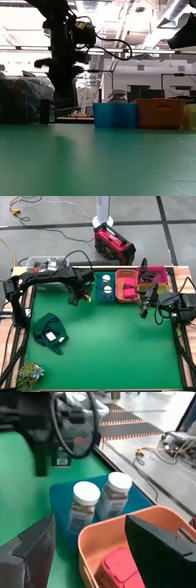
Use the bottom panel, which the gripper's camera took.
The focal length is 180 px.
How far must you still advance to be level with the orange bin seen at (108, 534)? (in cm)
16.9
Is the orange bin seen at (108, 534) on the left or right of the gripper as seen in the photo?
right
